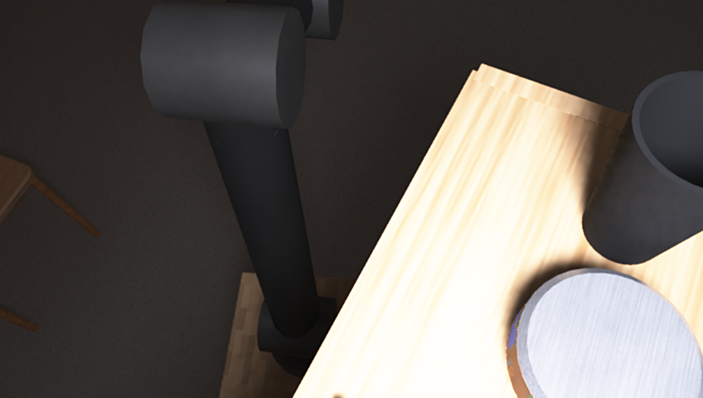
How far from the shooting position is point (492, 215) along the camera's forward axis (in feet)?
1.06

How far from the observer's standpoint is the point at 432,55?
232.1 centimetres

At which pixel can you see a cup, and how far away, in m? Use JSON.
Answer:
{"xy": [641, 186], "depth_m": 0.235}

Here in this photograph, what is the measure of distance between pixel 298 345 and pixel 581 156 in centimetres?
49.0

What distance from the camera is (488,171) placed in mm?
336

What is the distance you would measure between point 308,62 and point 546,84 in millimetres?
1012

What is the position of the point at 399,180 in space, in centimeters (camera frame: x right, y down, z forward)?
(18.3, -7.1, 204.7)

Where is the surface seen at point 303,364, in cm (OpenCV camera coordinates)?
(-7.1, 24.6, 79.6)

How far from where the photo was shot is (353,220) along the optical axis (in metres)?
1.98

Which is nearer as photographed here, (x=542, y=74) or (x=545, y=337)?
(x=545, y=337)

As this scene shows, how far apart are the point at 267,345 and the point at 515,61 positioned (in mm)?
1920

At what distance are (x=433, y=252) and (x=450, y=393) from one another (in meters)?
0.08

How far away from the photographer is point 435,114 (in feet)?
7.15

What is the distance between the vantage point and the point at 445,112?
2.18 metres

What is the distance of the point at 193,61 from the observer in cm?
35.6

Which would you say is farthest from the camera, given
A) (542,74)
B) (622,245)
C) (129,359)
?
(542,74)

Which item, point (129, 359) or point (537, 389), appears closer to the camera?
point (537, 389)

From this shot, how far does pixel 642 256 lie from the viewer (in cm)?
28.6
